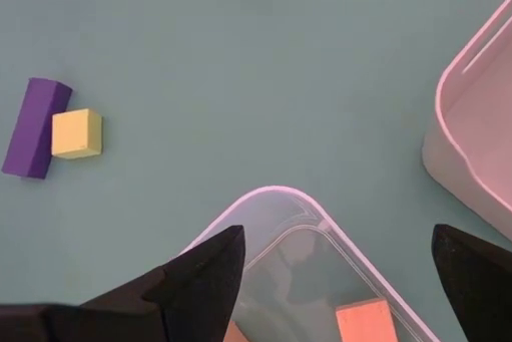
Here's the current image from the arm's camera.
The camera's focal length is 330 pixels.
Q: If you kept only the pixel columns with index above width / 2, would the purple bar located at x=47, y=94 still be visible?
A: no
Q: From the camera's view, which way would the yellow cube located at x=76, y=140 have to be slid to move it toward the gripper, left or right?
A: right
